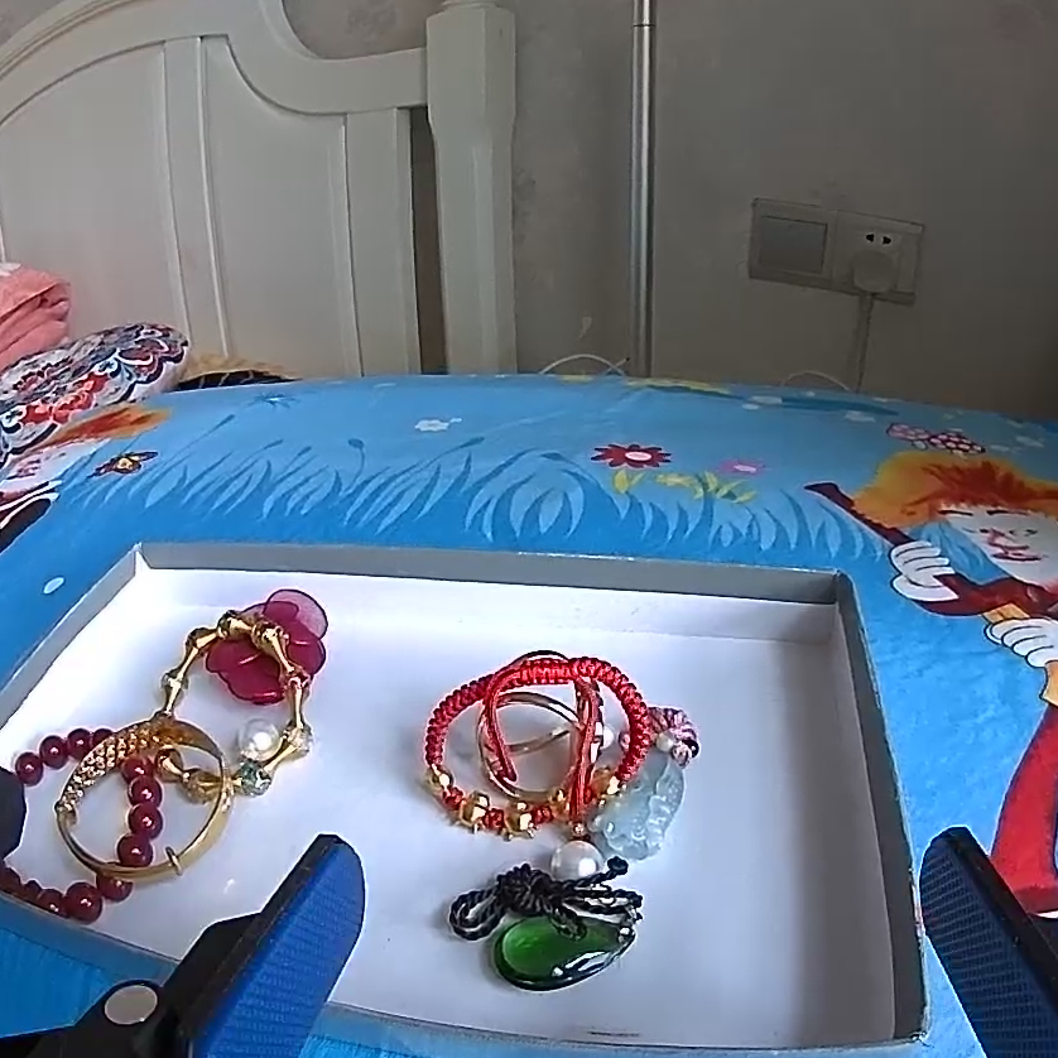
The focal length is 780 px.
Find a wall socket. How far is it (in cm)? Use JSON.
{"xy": [811, 246], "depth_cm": 70.9}
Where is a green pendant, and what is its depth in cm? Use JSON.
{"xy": [537, 960], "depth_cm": 17.2}
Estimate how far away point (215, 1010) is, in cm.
6.7
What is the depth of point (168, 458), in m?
0.417
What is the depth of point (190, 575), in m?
0.285
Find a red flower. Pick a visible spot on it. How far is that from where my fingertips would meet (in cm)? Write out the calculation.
Where the fingertips would meet: at (651, 855), depth ≈ 12.9 cm
Red flower: at (635, 457), depth ≈ 41.4 cm
Forward = object depth − fingertip depth = 41.4 − 12.9 = 28.5 cm
Right of the fingertips ≈ -0.6 cm
Down from the fingertips ≈ -13.5 cm
Total distance = √(forward² + right² + down²) = √(28.5² + (-0.6)² + (-13.5)²) = 31.5 cm
